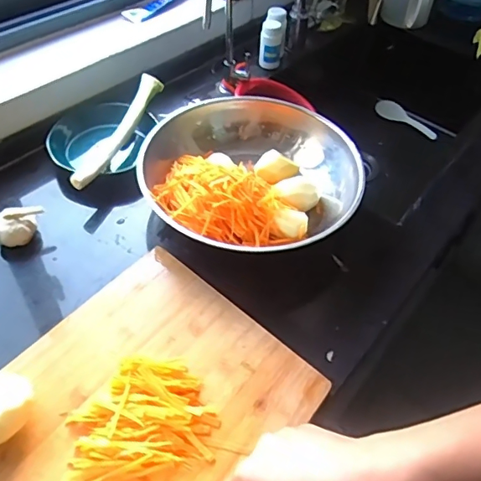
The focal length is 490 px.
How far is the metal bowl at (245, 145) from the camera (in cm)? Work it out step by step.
Edge pixels: (136, 174), (365, 174)
True size across the line of sight ≈ 33.2 cm
Size in the image = 365 − 136 = 229 px
Depth = focal length × true size / size in the image = 490 × 33.2 / 229 = 71.0 cm
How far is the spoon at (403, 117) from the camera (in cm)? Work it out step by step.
Edge pixels: (374, 106), (437, 134)
True size across the line of sight ≈ 17.1 cm
Size in the image = √((437 − 374)² + (134 − 106)²) = 69 px
Depth = focal length × true size / size in the image = 490 × 17.1 / 69 = 121.4 cm
